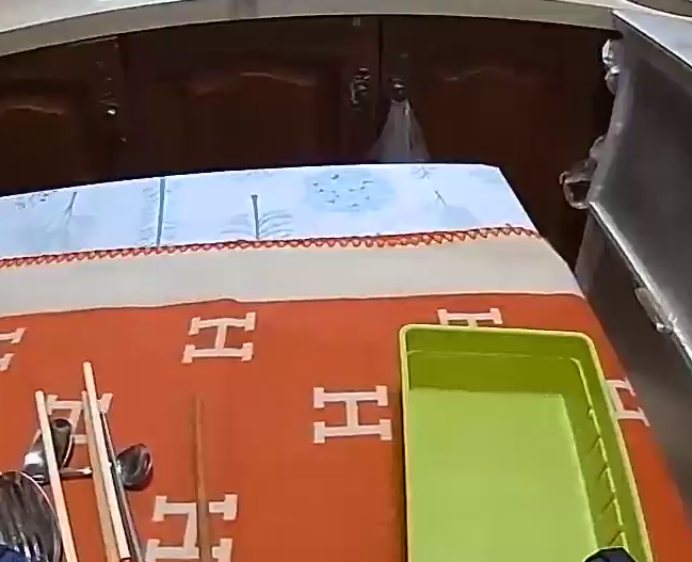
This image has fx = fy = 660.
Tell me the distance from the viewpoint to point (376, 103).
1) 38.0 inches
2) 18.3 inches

1)

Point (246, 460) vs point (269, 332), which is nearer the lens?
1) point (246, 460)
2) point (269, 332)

1)

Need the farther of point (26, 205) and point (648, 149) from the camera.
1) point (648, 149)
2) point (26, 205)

1)

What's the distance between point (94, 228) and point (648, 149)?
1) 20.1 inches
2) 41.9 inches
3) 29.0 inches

3)

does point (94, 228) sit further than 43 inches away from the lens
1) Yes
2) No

2)

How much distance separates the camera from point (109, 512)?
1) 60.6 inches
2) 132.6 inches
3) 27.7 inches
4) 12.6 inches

4)

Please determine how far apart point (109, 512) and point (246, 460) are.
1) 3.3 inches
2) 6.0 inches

1)

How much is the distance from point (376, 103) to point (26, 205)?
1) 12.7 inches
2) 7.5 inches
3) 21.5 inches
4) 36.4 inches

3)

